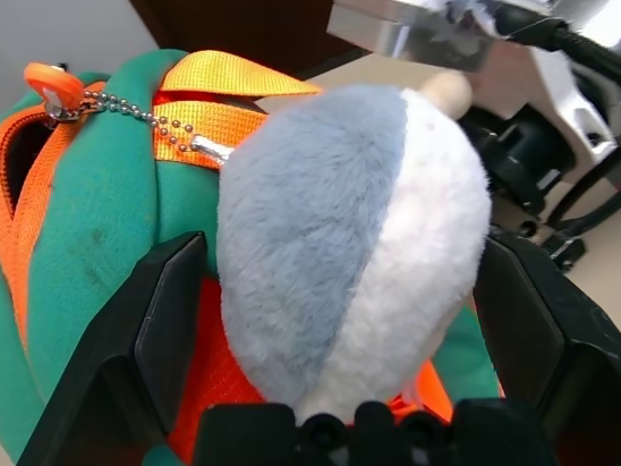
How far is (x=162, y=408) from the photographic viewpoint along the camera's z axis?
0.278 feet

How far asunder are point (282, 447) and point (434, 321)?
0.049 metres

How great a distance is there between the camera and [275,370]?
98mm

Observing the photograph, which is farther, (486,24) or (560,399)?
(486,24)

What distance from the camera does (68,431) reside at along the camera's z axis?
0.211 ft

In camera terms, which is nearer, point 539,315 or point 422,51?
point 539,315

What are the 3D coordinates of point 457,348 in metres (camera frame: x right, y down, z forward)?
(0.065, 0.051, 0.199)

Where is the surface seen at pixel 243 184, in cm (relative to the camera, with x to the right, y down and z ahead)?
(-1.5, -1.1, 9.8)

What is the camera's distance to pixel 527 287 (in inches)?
3.45

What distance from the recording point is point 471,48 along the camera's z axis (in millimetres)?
134

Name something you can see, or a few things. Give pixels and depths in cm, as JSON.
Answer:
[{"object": "grey-white plush fish charm", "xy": [357, 257], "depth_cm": 9.1}]

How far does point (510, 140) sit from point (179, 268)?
12.4cm

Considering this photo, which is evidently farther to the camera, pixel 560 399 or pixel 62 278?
pixel 62 278

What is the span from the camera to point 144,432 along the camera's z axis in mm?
84

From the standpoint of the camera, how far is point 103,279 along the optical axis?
111mm

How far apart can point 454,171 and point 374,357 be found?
43 millimetres

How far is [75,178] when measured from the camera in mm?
115

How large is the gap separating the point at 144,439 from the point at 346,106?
7.9cm
